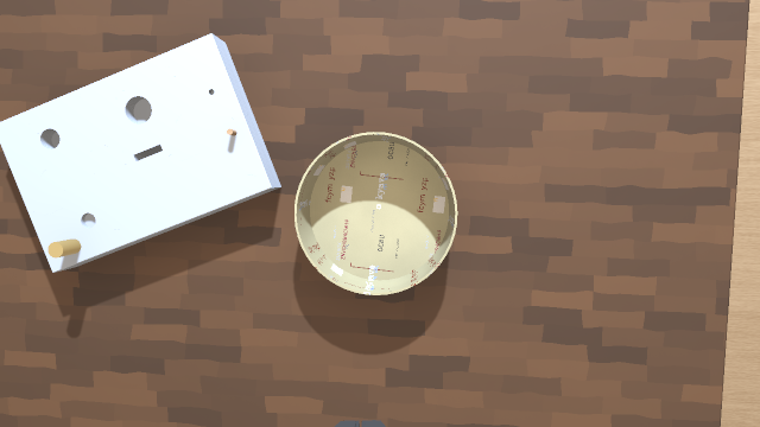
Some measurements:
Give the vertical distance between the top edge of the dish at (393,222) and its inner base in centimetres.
3.8cm.
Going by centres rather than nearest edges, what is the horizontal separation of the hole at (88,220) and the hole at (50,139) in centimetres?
7.0cm.
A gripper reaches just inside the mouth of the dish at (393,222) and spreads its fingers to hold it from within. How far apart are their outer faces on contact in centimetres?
11.8cm.
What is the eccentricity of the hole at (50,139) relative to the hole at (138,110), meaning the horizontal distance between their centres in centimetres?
7.5cm.
